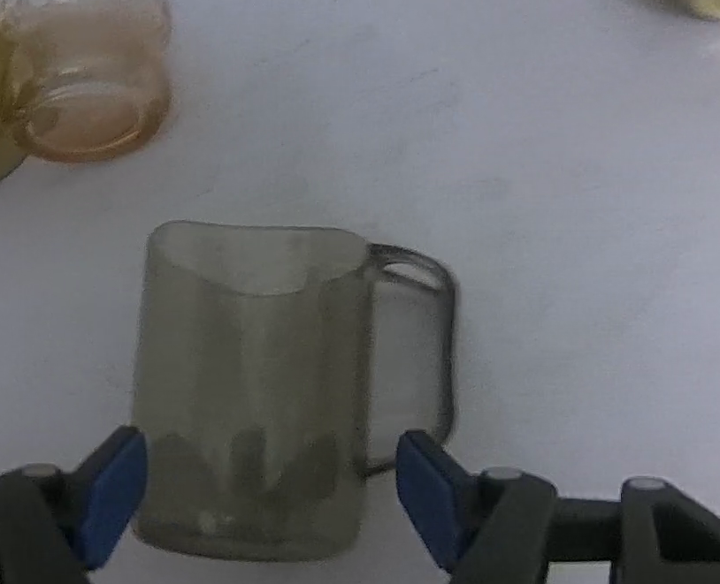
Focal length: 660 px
[request] Compute the depth of pixel 646,250 in camera coordinates.
1. 36 millimetres 2. 16 millimetres 3. 169 millimetres 4. 78 millimetres
[reply] 3
[request] Pixel 537,170 to pixel 716,277, how far?
1. 258 millimetres 2. 125 millimetres 3. 61 millimetres 4. 533 millimetres
[reply] 3
[request] closest to cam between pixel 537,170 and pixel 716,277?
1. pixel 716,277 2. pixel 537,170
[reply] 1
[request] Report the depth value at pixel 569,185.
1. 341 millimetres 2. 183 millimetres
[reply] 2
[request] Work out how far pixel 673,68 is from the camera's viewpoint.
1. 301 millimetres 2. 189 millimetres
[reply] 2
